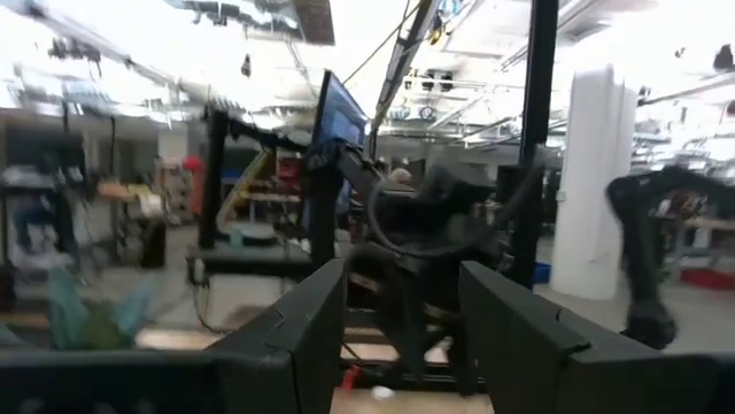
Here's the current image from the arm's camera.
> From this vantage point, how far off is the spot at pixel [121, 240]?
A: 0.5 m
B: 0.9 m
C: 1.9 m
D: 3.9 m
D
> The spot at pixel [648, 79] is how far from the camera?
A: 1.9 m
B: 3.9 m
C: 0.9 m
D: 8.0 m
B
> Which one is closer to the lens, the spot at pixel [570, 234] or the spot at pixel [708, 224], in this image?
A: the spot at pixel [570, 234]
B: the spot at pixel [708, 224]
A
